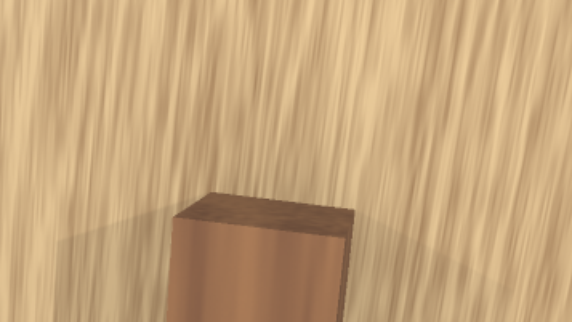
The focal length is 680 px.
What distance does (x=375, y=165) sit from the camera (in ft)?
0.506

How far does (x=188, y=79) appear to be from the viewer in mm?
159

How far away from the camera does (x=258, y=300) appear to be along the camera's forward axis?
0.135m

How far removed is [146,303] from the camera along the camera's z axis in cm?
16.9

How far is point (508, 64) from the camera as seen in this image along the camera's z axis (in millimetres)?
146

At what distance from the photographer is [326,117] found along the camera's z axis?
0.507 ft

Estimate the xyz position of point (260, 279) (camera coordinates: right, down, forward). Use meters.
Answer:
(-0.005, 0.024, 0.135)

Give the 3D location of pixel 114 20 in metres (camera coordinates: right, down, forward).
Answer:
(-0.038, -0.032, 0.160)

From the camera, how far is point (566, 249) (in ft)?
0.489

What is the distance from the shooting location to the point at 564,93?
14.4cm

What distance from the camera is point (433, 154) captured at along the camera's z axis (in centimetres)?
15.1
